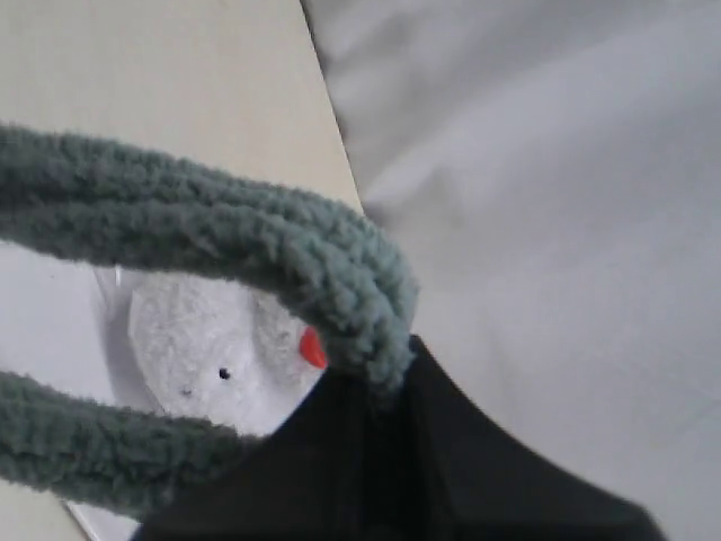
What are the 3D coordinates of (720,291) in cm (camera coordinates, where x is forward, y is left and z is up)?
(44.8, -28.9, -3.4)

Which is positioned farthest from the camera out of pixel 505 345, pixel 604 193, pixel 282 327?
pixel 505 345

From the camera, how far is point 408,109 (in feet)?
1.981

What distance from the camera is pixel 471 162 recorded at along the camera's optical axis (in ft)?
1.869

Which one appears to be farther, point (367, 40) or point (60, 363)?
point (367, 40)

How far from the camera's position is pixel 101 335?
1.328ft

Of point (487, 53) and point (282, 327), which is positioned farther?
point (487, 53)

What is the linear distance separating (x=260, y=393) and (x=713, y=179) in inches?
14.85

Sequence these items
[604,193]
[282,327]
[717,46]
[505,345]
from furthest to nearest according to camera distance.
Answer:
1. [505,345]
2. [604,193]
3. [717,46]
4. [282,327]

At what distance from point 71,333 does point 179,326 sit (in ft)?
0.288

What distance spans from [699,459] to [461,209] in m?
0.309

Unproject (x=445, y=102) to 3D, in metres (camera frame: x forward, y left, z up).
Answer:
(0.573, -0.089, 0.151)

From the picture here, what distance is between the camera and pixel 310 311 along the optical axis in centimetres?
9.6

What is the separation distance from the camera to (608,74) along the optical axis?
469mm

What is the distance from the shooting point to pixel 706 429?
18.70 inches

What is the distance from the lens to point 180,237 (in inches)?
3.67

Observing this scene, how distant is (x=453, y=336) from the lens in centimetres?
62.4

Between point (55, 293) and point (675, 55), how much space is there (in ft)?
1.616

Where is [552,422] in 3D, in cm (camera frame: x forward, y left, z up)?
(56.8, -19.6, -17.6)

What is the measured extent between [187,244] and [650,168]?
0.462 m

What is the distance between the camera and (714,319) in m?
0.455

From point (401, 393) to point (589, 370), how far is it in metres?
0.496

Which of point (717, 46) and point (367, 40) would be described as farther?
point (367, 40)
